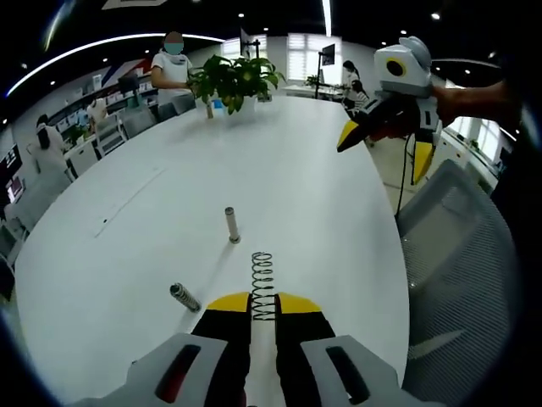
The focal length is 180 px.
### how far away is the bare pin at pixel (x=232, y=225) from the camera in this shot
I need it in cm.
23.5

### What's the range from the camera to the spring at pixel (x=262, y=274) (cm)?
21.6

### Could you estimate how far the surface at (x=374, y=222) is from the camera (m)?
0.277

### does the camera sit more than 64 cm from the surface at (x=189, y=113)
Yep

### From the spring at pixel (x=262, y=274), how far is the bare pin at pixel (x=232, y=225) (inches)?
2.9

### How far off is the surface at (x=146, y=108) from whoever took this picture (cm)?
172.5

